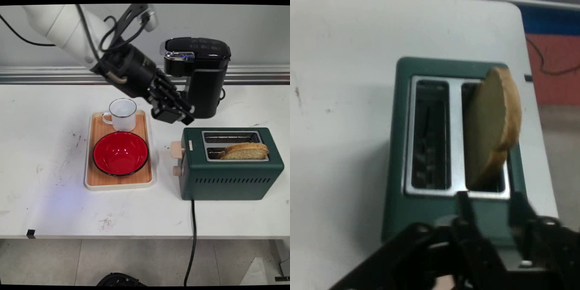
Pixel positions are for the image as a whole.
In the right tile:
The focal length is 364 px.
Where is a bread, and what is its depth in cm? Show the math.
Pixel: (493, 127)
Edges: (492, 68), (492, 182)
Span in the image = 182 - 68 = 114 px
Real span ≈ 10.9 cm
Distance = focal length * real span / span in the image = 364 * 10.9 / 114 = 34.8 cm
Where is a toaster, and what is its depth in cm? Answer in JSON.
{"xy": [394, 150], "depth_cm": 33.5}
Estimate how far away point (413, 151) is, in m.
0.34
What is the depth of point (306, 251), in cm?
43.0
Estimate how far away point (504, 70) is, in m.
0.34
